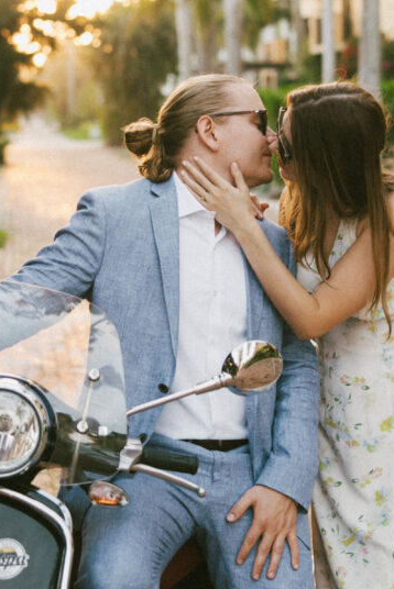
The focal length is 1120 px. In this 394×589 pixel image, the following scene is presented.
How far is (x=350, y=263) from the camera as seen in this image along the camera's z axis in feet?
8.76

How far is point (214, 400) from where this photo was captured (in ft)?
8.79

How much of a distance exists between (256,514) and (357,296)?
1.86 ft

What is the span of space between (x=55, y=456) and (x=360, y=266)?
93 centimetres

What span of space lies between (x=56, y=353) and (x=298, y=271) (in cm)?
78

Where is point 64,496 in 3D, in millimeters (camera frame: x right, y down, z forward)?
(-310, 472, 2600)

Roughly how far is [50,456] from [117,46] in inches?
2071

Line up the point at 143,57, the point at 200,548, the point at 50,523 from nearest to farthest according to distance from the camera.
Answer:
the point at 50,523
the point at 200,548
the point at 143,57

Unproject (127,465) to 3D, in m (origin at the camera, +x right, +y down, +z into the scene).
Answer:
(-0.14, 0.33, 2.16)

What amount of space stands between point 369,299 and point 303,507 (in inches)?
20.3

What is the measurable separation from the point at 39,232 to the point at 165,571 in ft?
51.1

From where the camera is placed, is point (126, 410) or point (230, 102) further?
point (230, 102)

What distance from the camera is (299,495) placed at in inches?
101

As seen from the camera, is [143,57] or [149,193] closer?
[149,193]

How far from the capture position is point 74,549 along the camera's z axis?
2.46 m

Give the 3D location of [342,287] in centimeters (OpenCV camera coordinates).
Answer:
(34, -2, 265)

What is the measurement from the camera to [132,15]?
54.0m

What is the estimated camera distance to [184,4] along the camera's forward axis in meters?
47.4

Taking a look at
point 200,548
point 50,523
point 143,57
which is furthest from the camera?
point 143,57

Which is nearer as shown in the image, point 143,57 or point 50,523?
point 50,523

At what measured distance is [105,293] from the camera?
2.74 meters

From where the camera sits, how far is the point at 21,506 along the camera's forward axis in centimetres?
209

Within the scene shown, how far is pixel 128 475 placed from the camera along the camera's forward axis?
2530 mm
